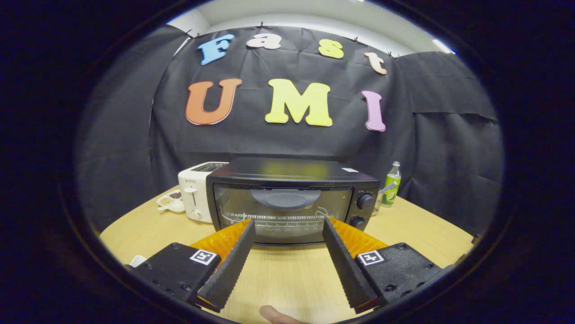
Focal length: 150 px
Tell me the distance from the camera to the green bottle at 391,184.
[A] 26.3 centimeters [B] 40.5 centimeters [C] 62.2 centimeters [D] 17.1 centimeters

[B] 40.5 centimeters

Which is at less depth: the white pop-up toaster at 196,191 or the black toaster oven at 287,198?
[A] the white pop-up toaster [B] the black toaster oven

[B] the black toaster oven

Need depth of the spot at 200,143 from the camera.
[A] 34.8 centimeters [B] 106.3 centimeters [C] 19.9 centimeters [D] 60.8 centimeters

[D] 60.8 centimeters

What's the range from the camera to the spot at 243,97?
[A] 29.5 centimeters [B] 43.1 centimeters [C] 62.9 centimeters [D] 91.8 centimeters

[C] 62.9 centimeters

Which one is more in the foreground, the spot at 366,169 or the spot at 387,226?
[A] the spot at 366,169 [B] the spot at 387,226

[B] the spot at 387,226

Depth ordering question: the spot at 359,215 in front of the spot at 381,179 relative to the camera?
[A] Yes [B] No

[A] Yes

